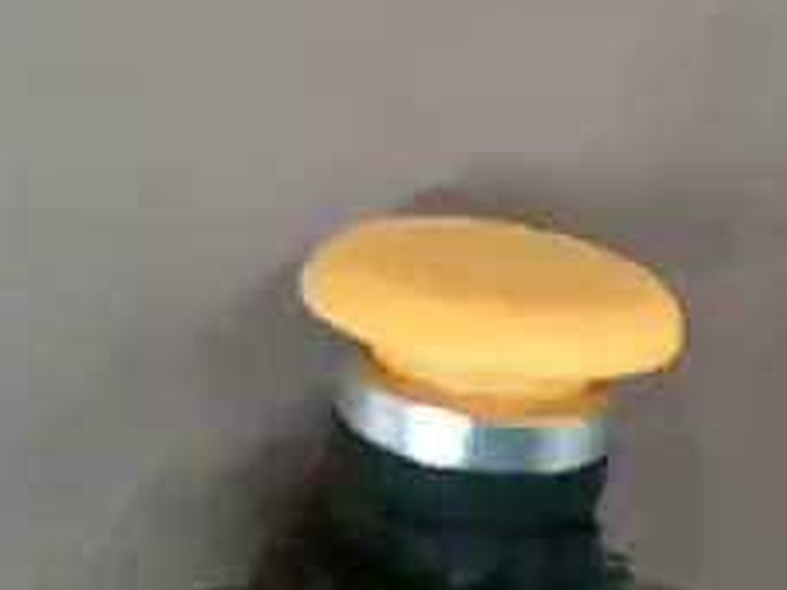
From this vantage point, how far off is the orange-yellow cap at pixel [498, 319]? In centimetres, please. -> 12.5 centimetres
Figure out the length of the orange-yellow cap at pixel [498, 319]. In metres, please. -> 0.036 metres
